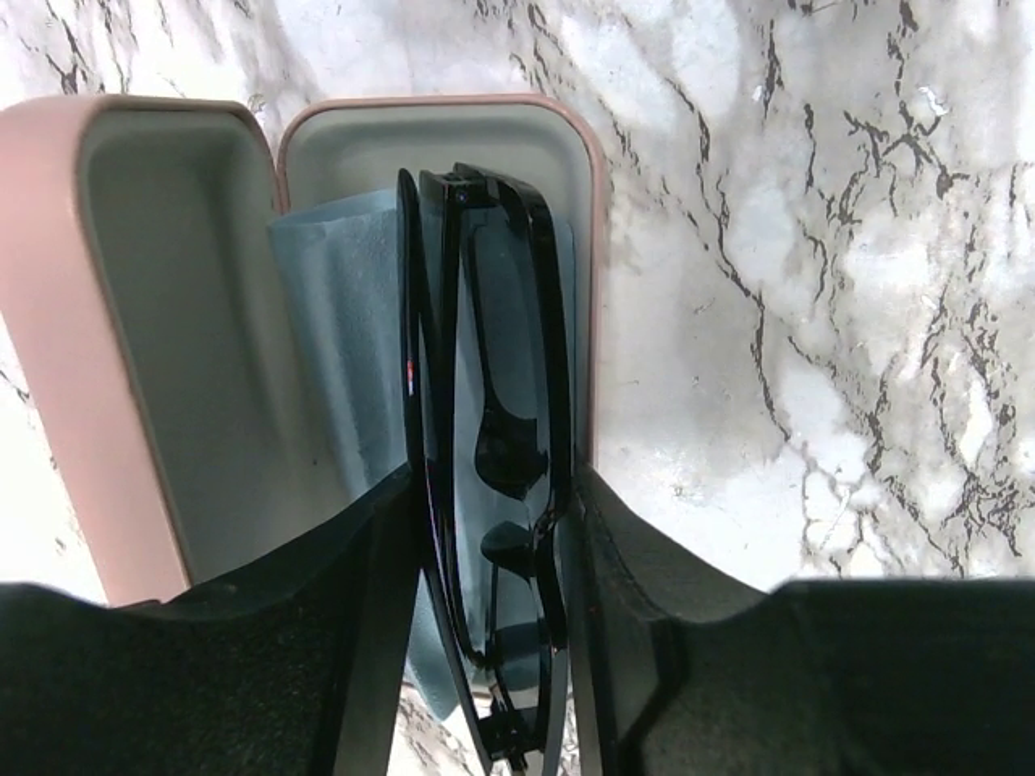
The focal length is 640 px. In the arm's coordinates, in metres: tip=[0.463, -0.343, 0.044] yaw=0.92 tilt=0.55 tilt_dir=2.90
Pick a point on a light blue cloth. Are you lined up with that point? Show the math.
Light blue cloth: pixel (335, 246)
Spot straight below the gripper: (492, 475)
Gap right in the image ≈ -0.029 m
Gap up in the image ≈ 0.053 m
Image right, in the arm's axes = (cos(yaw), sin(yaw)) = (cos(0.92), sin(0.92)) = (0.606, 0.796)
Image up, in the arm's axes = (-sin(yaw), cos(yaw)) = (-0.796, 0.606)
Move = gap right × image right + gap up × image up = -0.029 × (0.606, 0.796) + 0.053 × (-0.796, 0.606) = (-0.060, 0.009) m
Target = tip + move = (0.463, -0.343) + (-0.060, 0.009) = (0.403, -0.334) m
Length of the move = √((-0.060)² + 0.009²) = 0.061 m
Lined up (within 0.02 m)? 0.061 ≥ 0.02, so no
